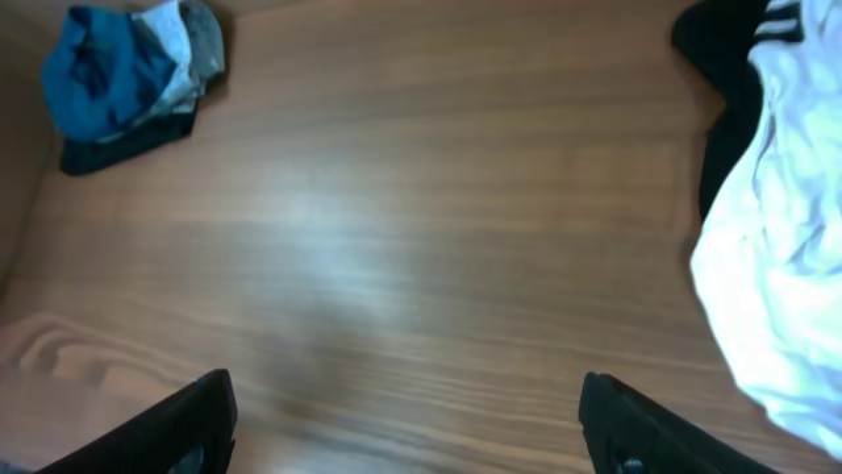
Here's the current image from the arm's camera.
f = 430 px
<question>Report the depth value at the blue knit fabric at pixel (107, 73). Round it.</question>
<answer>I'd estimate 68 cm.</answer>
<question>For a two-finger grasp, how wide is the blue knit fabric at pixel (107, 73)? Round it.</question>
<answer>Somewhere near 20 cm.</answer>
